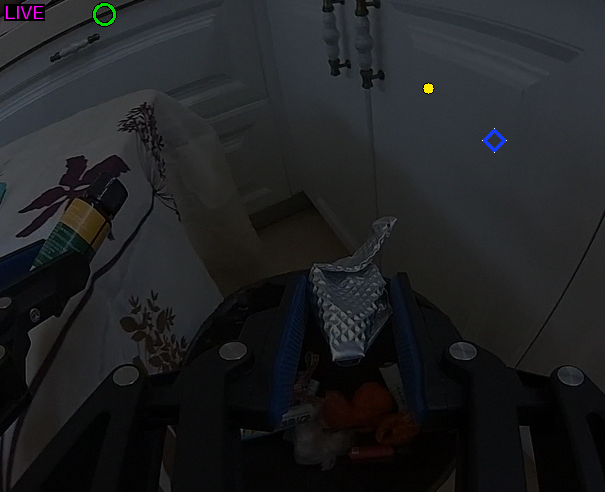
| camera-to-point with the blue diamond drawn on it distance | 279 millimeters |
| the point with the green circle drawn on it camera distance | 521 millimeters |
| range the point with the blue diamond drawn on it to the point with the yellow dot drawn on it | 97 millimeters |
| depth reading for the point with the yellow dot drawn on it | 331 millimeters |
